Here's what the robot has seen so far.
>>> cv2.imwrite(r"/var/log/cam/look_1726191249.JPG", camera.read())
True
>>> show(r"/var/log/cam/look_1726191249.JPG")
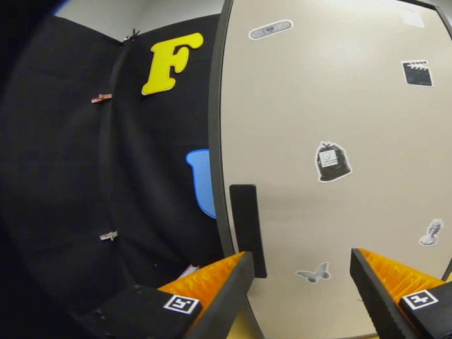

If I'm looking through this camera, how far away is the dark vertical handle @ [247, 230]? 9.6 inches
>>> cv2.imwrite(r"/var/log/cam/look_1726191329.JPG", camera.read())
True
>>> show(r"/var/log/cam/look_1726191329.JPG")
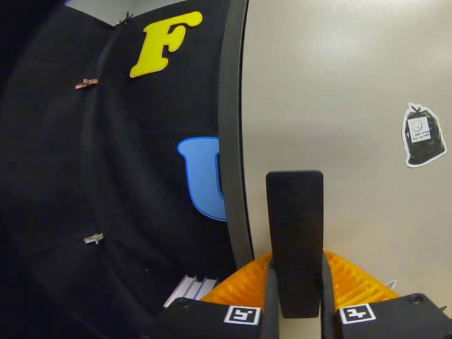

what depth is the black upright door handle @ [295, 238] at 3.9 inches
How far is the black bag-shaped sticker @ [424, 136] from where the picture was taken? 3.7 inches
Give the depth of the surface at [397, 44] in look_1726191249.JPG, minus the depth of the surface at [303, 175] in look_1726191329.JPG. 2.3 inches
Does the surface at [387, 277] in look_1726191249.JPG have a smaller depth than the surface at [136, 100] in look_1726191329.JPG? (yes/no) yes
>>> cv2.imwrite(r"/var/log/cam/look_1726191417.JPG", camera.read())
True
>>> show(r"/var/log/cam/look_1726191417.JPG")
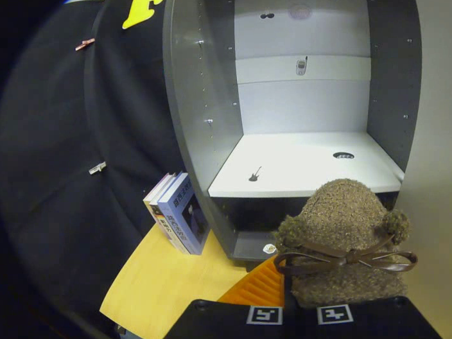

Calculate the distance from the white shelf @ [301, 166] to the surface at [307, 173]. 1.3 inches
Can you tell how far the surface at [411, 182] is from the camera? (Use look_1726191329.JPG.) 4.0 inches
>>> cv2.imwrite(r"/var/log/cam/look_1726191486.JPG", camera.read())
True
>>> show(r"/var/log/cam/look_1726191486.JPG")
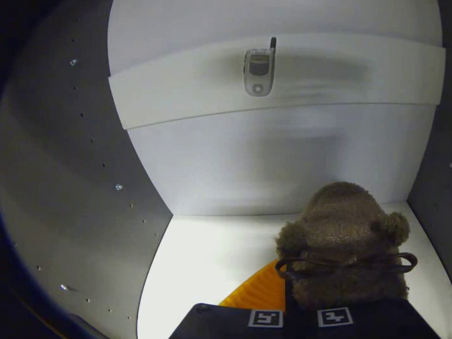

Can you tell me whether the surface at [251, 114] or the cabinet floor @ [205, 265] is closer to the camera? the surface at [251, 114]
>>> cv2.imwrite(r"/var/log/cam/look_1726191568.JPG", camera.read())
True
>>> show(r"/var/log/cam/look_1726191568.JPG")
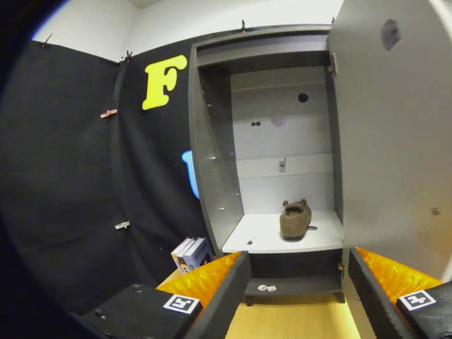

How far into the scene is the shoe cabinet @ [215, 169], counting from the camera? 24.3 inches
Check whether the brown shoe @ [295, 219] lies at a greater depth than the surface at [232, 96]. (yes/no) no
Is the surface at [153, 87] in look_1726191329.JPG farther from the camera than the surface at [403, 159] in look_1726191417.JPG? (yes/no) yes
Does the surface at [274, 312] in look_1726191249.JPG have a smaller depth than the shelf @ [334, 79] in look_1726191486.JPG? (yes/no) no
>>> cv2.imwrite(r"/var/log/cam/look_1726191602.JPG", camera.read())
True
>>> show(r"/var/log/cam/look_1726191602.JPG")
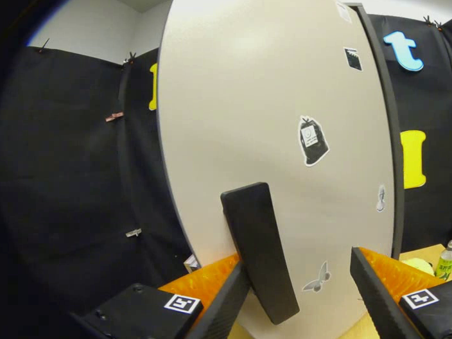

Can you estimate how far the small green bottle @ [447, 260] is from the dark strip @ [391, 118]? 22.2 inches
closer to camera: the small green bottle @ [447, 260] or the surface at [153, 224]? the small green bottle @ [447, 260]
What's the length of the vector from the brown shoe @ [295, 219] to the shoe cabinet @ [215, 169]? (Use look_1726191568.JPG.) 11.0 inches
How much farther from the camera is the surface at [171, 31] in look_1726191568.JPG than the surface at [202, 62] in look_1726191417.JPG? 26.3 inches
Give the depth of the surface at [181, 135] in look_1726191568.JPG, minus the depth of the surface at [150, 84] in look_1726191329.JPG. 14.6 inches
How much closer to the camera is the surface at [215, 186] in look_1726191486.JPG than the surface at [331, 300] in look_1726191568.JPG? 11.2 inches
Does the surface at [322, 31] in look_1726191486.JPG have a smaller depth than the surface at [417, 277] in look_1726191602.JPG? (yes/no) no
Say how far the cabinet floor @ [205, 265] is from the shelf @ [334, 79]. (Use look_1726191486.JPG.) 10.4 inches
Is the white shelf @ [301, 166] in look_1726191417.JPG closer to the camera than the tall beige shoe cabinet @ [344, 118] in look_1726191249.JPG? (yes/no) no
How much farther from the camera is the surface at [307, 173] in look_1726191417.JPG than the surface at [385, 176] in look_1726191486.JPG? 6.6 inches
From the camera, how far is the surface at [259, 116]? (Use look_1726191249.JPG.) 8.8 inches
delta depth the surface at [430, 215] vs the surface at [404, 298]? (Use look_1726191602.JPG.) 24.5 inches
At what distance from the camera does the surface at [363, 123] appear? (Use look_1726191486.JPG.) 6.4 inches
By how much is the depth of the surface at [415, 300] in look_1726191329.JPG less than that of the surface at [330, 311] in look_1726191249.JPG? 7.2 inches
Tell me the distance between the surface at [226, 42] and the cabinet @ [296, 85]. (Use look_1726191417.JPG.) 8.7 inches
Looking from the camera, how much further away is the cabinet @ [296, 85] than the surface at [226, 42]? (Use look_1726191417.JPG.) 2.6 inches
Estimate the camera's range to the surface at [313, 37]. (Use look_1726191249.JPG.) 7.5 inches
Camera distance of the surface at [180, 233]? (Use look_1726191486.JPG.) 11.4 inches
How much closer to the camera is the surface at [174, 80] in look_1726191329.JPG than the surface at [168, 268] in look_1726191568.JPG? 21.8 inches
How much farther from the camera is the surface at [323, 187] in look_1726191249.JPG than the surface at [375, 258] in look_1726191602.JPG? 4.4 inches
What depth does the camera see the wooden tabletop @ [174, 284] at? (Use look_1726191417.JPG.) 20.1 inches
